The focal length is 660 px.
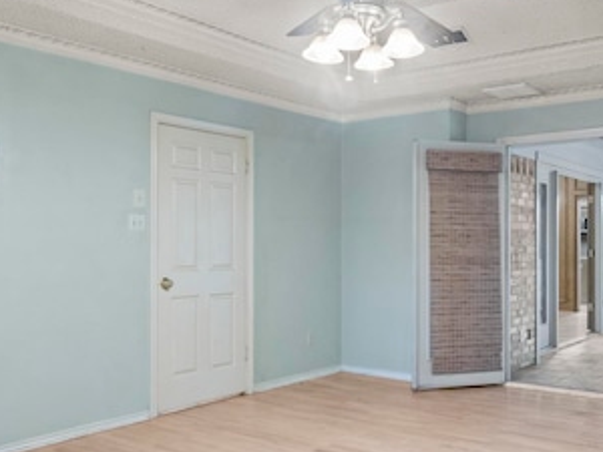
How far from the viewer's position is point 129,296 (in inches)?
194

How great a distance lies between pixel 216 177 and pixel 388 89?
1.65 meters

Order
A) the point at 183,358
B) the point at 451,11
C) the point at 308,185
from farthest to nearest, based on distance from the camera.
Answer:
the point at 308,185
the point at 183,358
the point at 451,11

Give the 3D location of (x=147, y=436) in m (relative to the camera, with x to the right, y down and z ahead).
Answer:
(-0.99, 1.39, 4.56)

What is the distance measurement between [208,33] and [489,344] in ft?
11.3

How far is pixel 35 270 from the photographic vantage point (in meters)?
4.45

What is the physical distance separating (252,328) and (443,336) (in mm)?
1633

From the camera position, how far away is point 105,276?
4792 millimetres

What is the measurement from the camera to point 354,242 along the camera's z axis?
6.49 meters

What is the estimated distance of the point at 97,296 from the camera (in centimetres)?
475

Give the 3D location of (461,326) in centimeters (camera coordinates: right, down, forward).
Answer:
(140, 87, 564)

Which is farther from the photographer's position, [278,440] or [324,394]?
[324,394]

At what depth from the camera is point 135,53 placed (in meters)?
4.73

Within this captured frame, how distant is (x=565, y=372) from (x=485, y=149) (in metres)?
2.34

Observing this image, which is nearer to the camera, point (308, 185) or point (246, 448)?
point (246, 448)

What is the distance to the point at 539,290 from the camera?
6.89m

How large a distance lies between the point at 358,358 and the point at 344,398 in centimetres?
102

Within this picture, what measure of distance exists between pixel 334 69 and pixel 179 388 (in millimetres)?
2804

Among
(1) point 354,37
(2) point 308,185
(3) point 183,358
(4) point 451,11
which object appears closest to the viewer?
(1) point 354,37

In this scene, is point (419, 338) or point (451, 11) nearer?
point (451, 11)

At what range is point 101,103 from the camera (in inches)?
188

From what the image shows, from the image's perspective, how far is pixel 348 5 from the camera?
103 inches

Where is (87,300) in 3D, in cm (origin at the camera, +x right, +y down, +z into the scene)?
(-141, 50, 470)
